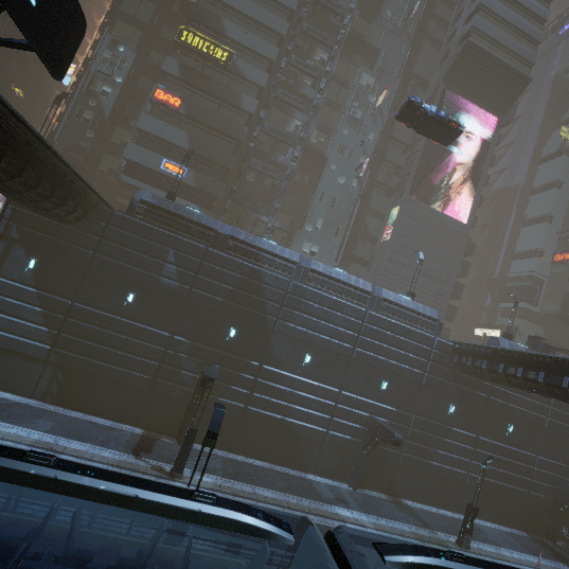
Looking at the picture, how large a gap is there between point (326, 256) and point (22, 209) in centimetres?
2621

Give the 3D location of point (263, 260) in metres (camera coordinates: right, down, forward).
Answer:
(-1.43, -1.65, 23.34)

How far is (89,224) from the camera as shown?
20.8 m

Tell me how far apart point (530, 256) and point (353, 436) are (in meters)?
48.1

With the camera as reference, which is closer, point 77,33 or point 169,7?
point 77,33

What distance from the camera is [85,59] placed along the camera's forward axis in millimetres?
33145

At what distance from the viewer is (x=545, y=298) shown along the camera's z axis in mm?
51251

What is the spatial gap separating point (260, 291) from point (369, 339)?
28.2 ft

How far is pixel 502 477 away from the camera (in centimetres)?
2585

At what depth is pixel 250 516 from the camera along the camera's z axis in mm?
6044

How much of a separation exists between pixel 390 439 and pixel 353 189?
2705 cm

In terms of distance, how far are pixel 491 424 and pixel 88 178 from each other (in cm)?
4114

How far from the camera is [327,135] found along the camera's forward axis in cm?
3814

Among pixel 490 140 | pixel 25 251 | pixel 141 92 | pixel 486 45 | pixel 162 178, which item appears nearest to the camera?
pixel 25 251

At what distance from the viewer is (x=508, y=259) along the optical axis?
57.2m

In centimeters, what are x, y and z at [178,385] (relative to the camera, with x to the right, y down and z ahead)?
(-664, 635, 2139)

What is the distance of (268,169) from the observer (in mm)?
37947

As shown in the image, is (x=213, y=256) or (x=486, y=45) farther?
(x=486, y=45)

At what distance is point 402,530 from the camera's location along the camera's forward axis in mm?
19225

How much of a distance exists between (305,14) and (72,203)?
109 ft

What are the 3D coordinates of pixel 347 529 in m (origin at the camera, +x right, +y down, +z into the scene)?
(3.26, 12.72, 17.31)

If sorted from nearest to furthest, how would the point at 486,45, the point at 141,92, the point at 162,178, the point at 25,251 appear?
the point at 25,251
the point at 162,178
the point at 141,92
the point at 486,45
